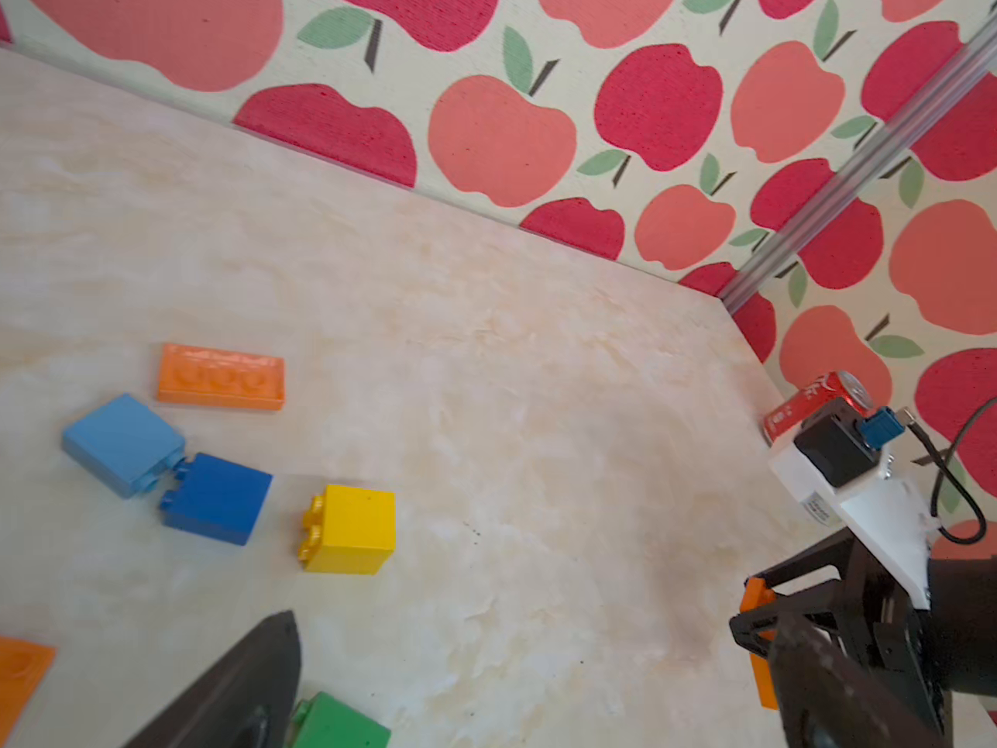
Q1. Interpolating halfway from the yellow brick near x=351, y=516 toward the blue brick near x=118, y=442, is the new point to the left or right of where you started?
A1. left

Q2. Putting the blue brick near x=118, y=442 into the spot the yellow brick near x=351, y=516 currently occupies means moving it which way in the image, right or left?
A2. right

